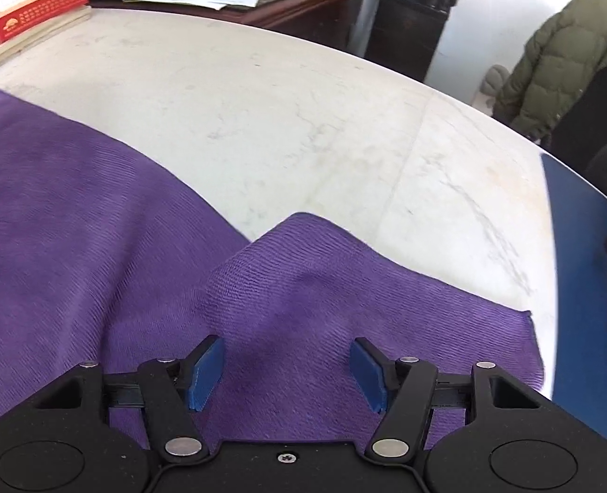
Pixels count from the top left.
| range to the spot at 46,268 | 0.168 meters |
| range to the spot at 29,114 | 0.254 meters |
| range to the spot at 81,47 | 0.359 meters |
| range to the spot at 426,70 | 1.429 meters |
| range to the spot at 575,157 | 0.765 meters |
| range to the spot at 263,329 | 0.149 meters |
